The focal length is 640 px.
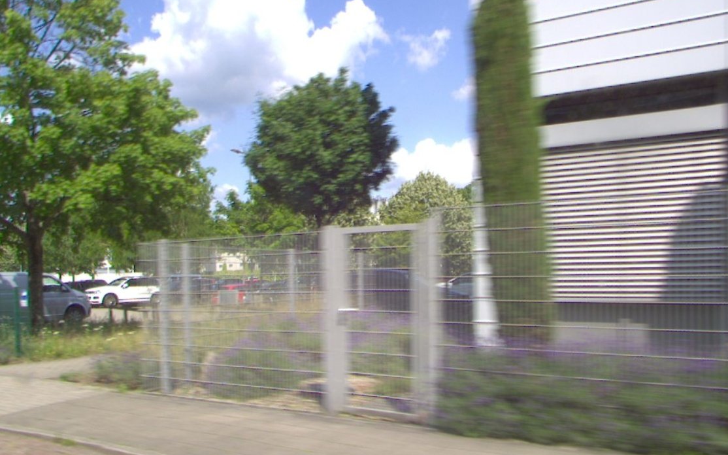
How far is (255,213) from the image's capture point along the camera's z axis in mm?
28765

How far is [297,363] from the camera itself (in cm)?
801

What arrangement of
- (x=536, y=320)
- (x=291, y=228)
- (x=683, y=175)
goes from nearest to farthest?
(x=536, y=320) < (x=683, y=175) < (x=291, y=228)

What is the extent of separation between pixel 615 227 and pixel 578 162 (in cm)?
90

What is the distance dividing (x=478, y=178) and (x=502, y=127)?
51cm

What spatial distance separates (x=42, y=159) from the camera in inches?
500

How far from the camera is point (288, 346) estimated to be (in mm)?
9149

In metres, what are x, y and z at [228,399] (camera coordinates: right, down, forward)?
(-1.62, 1.98, 7.49)

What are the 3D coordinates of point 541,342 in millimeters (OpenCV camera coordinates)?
(1642, 1030, 5938)

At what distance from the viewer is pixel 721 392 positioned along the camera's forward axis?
15.2 feet

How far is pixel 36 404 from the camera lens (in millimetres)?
7222

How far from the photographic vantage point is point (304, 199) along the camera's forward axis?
55.1 ft

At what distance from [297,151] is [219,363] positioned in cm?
678

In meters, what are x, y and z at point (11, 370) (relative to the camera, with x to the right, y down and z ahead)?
(-5.83, 2.27, 10.29)

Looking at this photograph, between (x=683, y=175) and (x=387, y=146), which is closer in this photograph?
(x=683, y=175)

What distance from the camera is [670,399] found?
15.8 ft

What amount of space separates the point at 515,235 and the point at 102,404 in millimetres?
4969

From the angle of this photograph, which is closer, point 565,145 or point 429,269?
point 429,269

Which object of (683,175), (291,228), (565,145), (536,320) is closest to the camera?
(536,320)

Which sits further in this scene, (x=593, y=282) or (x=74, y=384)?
(x=74, y=384)

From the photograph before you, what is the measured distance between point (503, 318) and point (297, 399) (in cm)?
273

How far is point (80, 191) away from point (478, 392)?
10.0m

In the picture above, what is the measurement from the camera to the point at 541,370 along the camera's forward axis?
17.6 feet
